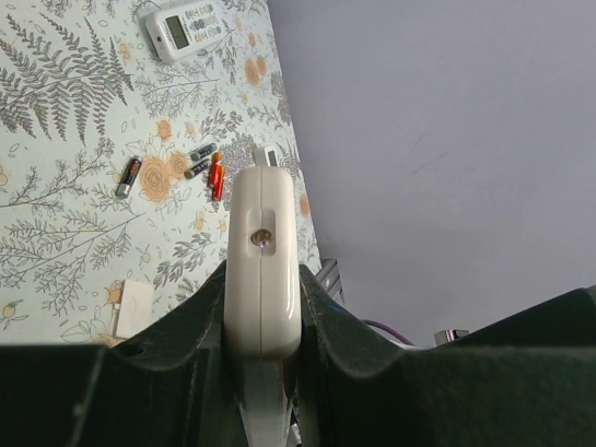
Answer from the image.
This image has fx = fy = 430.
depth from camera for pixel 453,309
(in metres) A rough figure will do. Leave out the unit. 0.78
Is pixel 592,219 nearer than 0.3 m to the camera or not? No.
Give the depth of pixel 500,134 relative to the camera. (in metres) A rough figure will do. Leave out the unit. 0.67
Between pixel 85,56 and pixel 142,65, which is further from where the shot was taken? pixel 142,65
